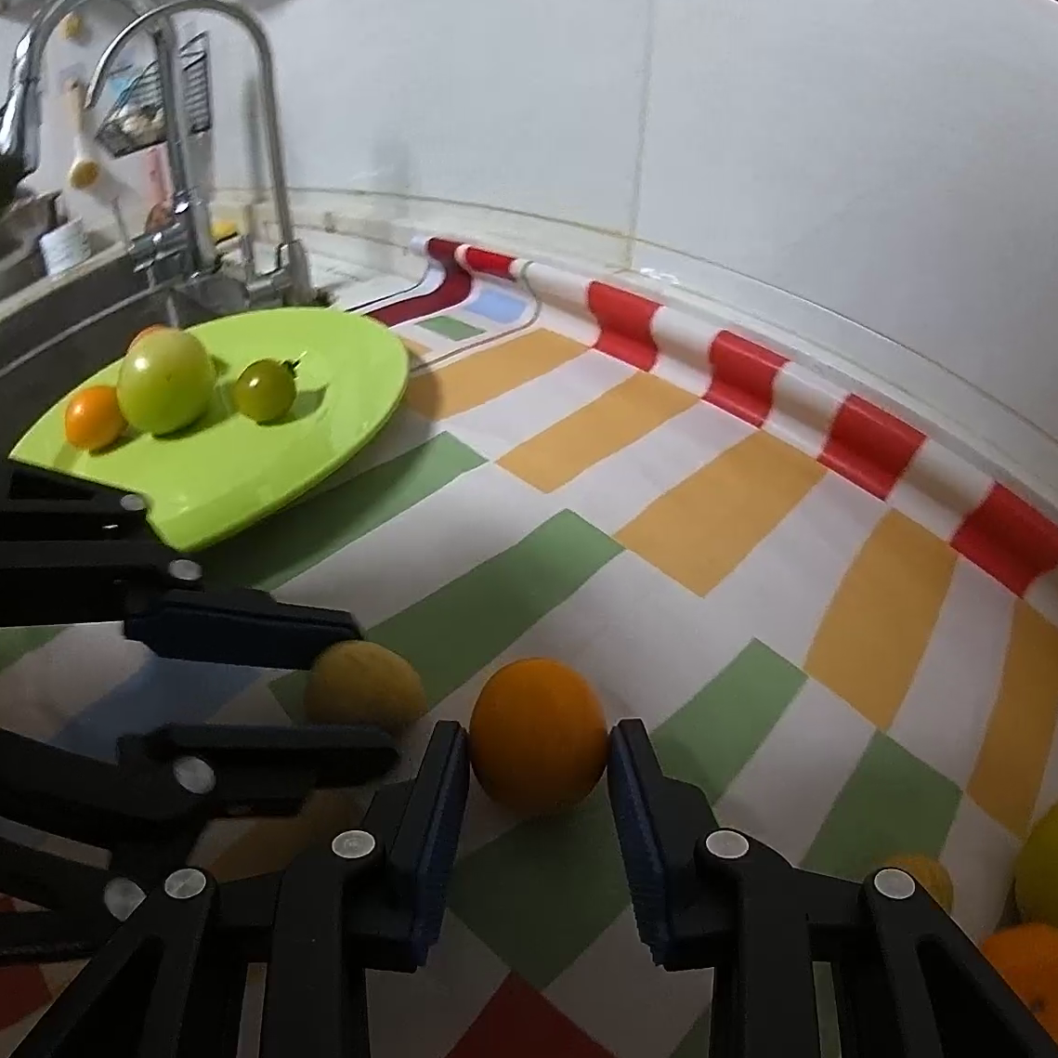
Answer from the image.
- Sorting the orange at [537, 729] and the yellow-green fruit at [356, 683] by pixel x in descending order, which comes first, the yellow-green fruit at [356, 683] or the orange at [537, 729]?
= the orange
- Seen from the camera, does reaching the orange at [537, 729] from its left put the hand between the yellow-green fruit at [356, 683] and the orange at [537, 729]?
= yes
